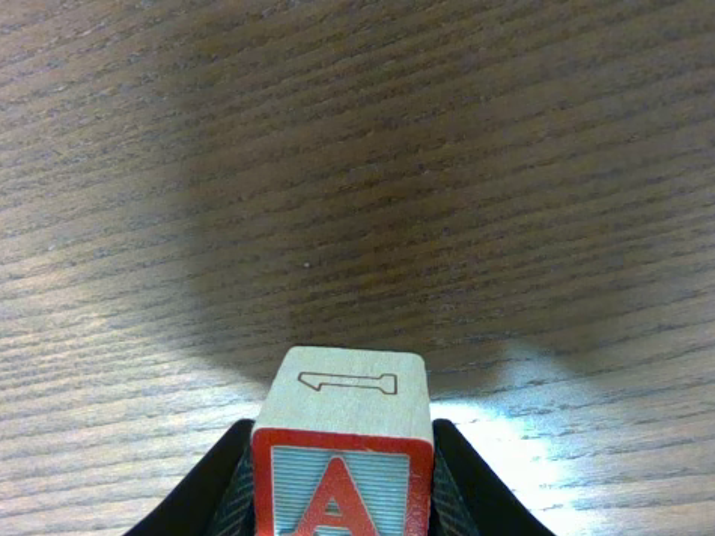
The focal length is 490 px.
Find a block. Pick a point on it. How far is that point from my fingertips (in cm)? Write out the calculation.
Where the fingertips would meet: at (333, 445), depth ≈ 9.5 cm
Block: at (342, 441), depth ≈ 7.7 cm
Forward = object depth − fingertip depth = 7.7 − 9.5 = -1.8 cm
Right of the fingertips ≈ 0.2 cm
Down from the fingertips ≈ -0.7 cm
Distance = √(forward² + right² + down²) = √((-1.8)² + 0.2² + (-0.7)²) = 1.9 cm
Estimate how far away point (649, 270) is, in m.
0.095
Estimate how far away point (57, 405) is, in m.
0.122
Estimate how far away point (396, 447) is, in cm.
7.7
